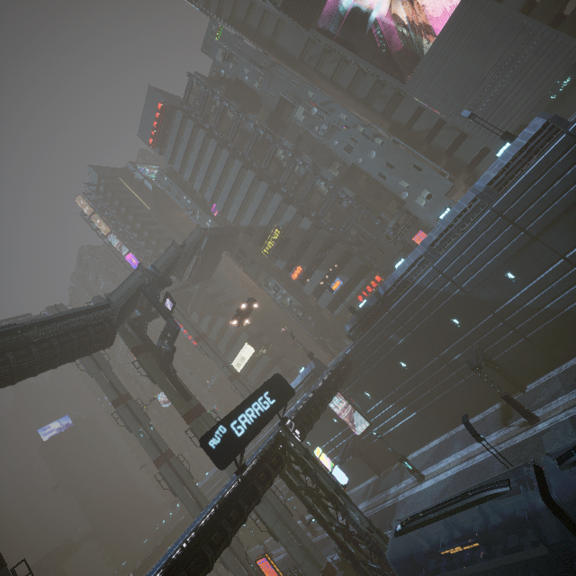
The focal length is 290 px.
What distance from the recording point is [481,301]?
2412cm

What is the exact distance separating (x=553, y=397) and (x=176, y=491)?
36880 mm

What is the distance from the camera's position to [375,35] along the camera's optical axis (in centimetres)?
4900

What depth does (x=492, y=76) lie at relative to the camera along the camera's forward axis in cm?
2862

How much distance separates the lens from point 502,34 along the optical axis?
27.6 meters

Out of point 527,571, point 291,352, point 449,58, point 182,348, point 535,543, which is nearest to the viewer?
point 535,543

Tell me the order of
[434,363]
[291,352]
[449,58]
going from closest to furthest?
[434,363], [449,58], [291,352]

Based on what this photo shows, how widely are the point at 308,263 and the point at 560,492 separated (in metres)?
35.0

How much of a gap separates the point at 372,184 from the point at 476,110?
585 inches

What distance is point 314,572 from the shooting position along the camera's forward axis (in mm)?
24141

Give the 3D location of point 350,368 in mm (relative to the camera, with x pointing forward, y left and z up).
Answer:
(30891, -6709, -8640)

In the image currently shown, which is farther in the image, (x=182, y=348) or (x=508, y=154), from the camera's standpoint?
(x=182, y=348)

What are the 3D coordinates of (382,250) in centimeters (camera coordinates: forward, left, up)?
(3966, -1295, 514)

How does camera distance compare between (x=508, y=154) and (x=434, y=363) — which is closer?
(x=508, y=154)

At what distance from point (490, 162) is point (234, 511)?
40614 mm

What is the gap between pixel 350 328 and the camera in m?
31.3

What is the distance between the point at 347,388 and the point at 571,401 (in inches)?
730

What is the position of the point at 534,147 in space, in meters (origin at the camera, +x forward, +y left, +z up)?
(20.70, -17.69, 10.13)

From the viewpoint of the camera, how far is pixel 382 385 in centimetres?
3058

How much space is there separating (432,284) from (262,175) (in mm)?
31549

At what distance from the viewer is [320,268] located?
41.6m

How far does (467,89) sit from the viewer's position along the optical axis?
97.9 ft

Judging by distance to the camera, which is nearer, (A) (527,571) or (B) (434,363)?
(A) (527,571)
